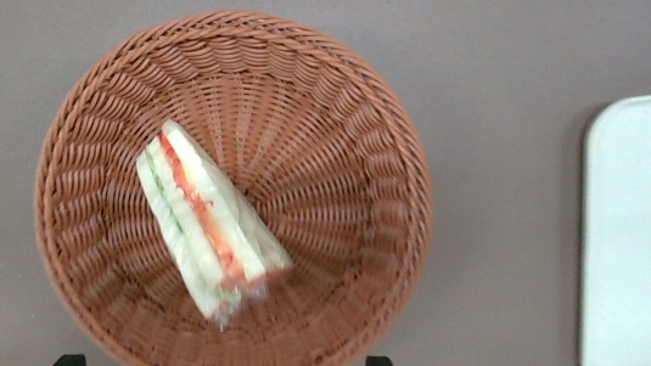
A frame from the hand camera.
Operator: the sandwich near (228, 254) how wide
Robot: 2.3 in
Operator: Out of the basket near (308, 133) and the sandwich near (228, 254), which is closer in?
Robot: the sandwich
